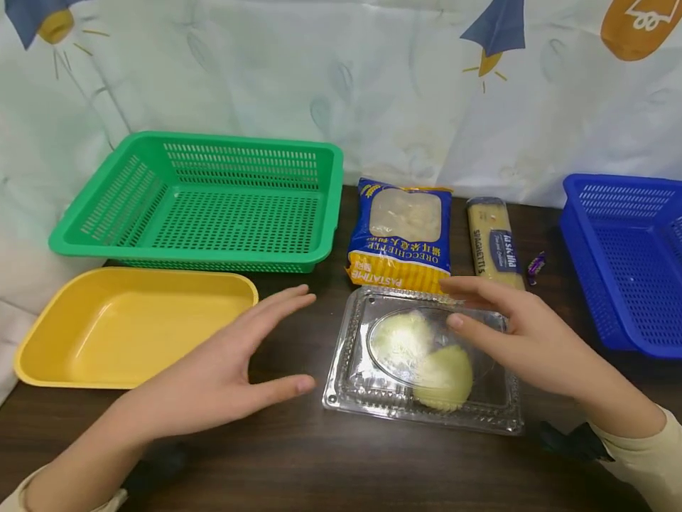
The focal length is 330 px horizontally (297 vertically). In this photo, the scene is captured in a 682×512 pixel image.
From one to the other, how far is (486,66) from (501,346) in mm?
391

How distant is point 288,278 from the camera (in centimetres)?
54.4

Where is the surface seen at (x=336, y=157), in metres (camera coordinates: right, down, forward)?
(-0.006, -0.181, 0.552)

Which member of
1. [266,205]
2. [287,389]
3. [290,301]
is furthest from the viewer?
[266,205]

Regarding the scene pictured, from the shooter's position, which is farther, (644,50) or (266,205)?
(266,205)

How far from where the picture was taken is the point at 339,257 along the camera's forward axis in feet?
1.88

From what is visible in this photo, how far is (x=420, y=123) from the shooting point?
540 mm

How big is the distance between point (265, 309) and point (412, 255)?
25.8 centimetres

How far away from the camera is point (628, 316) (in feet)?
1.21

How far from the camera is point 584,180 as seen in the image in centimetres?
50.6

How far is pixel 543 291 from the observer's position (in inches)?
20.05

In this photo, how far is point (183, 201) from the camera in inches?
25.20

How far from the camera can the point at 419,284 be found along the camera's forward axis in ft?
1.62

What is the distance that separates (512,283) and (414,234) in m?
0.18

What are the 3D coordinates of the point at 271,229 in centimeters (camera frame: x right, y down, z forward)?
(-11.9, -5.2, 60.1)

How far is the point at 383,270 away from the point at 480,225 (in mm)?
212

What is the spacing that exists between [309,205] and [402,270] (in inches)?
9.50

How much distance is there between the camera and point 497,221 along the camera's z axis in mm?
562

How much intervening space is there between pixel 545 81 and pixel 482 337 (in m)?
0.43

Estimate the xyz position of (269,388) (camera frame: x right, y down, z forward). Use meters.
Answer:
(-0.061, 0.128, 0.300)

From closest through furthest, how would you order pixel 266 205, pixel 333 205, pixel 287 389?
1. pixel 287 389
2. pixel 333 205
3. pixel 266 205

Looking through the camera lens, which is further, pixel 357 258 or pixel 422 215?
pixel 422 215

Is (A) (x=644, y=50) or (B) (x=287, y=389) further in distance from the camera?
(A) (x=644, y=50)
